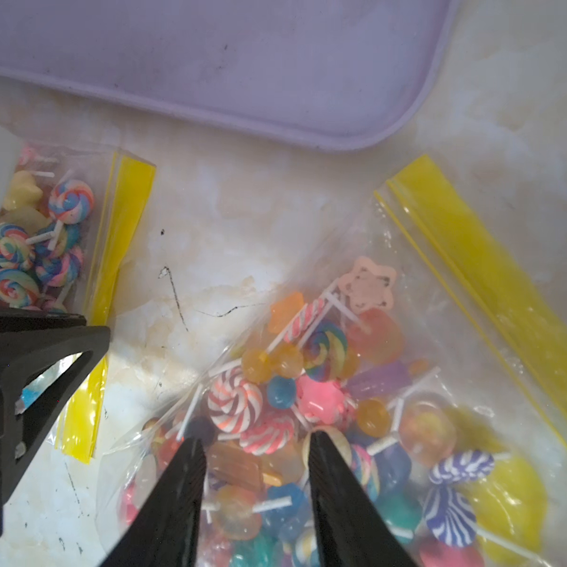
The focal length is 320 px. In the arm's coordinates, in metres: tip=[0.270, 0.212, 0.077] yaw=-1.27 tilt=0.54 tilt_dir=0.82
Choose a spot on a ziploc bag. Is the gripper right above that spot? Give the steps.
Ziploc bag: at (372, 359)
Where the gripper would land: (291, 391)
Offset right in the picture ≈ 0.035 m
Offset up in the picture ≈ 0.013 m
Picture right, in the arm's axes = (cos(yaw), sin(yaw)) = (cos(-1.27), sin(-1.27)) = (0.296, -0.955)
Picture up, in the arm's axes = (-sin(yaw), cos(yaw)) = (0.955, 0.296)
Move = offset right × picture right + offset up × picture up = 0.035 × (0.296, -0.955) + 0.013 × (0.955, 0.296) = (0.023, -0.030) m
Target = tip + move = (0.270, 0.212) + (0.023, -0.030) = (0.293, 0.182) m
Length of the move = √(0.023² + (-0.030)²) = 0.038 m
Lined up (within 0.02 m)? 0.038 ≥ 0.02, so no
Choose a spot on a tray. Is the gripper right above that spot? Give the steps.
Tray: at (315, 73)
Where the gripper would land: (291, 391)
Offset right in the picture ≈ 0.009 m
Offset up in the picture ≈ 0.138 m
Picture right, in the arm's axes = (cos(yaw), sin(yaw)) = (cos(-1.27), sin(-1.27)) = (0.296, -0.955)
Picture up, in the arm's axes = (-sin(yaw), cos(yaw)) = (0.955, 0.296)
Move = offset right × picture right + offset up × picture up = 0.009 × (0.296, -0.955) + 0.138 × (0.955, 0.296) = (0.134, 0.032) m
Target = tip + move = (0.270, 0.212) + (0.134, 0.032) = (0.404, 0.244) m
Length of the move = √(0.134² + 0.032²) = 0.138 m
Lined up (within 0.02 m)? 0.138 ≥ 0.02, so no
